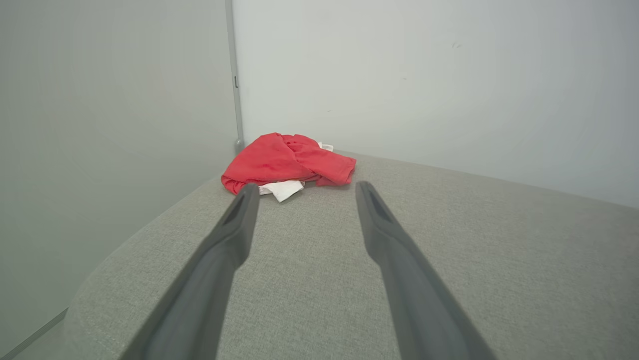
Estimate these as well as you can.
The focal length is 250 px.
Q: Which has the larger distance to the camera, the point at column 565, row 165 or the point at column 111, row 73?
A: The point at column 565, row 165.
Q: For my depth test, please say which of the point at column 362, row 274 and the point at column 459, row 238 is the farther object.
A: The point at column 459, row 238.
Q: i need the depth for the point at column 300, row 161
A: Roughly 40.1 cm.
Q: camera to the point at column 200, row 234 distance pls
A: Roughly 31.8 cm.
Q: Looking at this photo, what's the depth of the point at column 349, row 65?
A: Roughly 69.1 cm.
